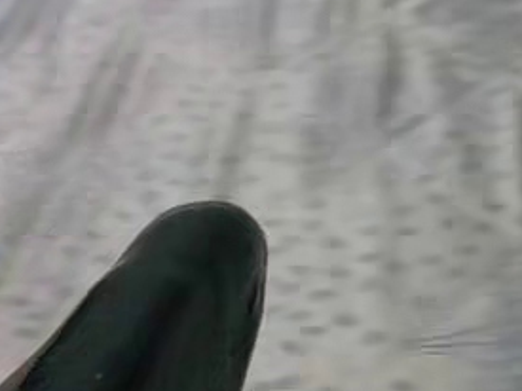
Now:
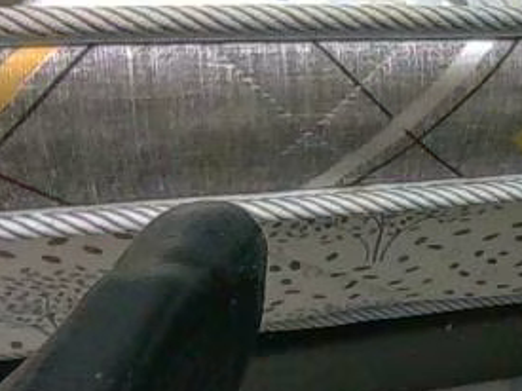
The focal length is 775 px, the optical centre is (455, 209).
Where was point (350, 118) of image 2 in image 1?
out of view
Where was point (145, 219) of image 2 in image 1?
out of view
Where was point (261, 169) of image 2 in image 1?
out of view
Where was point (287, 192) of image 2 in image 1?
out of view
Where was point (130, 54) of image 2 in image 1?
out of view
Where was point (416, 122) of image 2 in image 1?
out of view
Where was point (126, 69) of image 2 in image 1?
out of view
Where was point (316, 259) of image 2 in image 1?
out of view
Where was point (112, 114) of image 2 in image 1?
out of view
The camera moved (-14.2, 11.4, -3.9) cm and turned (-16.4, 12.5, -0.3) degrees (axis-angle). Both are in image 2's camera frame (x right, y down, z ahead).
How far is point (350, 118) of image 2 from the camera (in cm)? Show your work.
In image 1: out of view, so can't triangulate
Depth by eye ≈ 27.2 cm
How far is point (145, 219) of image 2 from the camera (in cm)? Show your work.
In image 1: out of view, so can't triangulate
Depth by eye ≈ 27.4 cm
